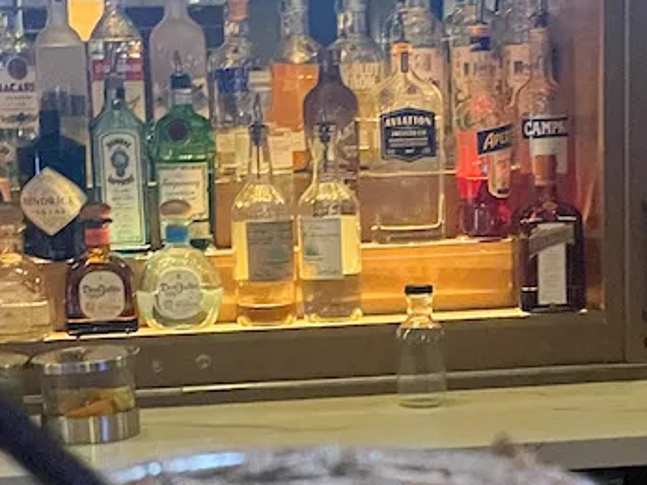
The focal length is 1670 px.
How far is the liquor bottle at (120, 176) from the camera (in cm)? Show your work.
Opposite edges: (114, 77), (122, 253)
Physical span ≈ 26.7 cm
Span in the image = √((122 − 114)² + (253 − 77)²) = 176 px
Distance from the camera = focal length × physical span / span in the image = 1670 × 26.7 / 176 = 253.3 cm
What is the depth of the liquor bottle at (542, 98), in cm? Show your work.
Opposite edges: (537, 14), (546, 193)
Physical span ≈ 27.7 cm
Span in the image = √((546 − 537)² + (193 − 14)²) = 179 px
Distance from the camera = focal length × physical span / span in the image = 1670 × 27.7 / 179 = 258.4 cm
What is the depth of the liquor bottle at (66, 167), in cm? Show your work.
Opposite edges: (48, 105), (58, 262)
Physical span ≈ 23.6 cm
Span in the image = √((58 − 48)² + (262 − 105)²) = 157 px
Distance from the camera = focal length × physical span / span in the image = 1670 × 23.6 / 157 = 251.0 cm
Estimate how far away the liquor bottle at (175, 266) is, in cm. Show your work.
Opposite edges: (179, 211), (179, 331)
Physical span ≈ 17.7 cm
Span in the image = 331 − 211 = 120 px
Distance from the camera = focal length × physical span / span in the image = 1670 × 17.7 / 120 = 246.3 cm
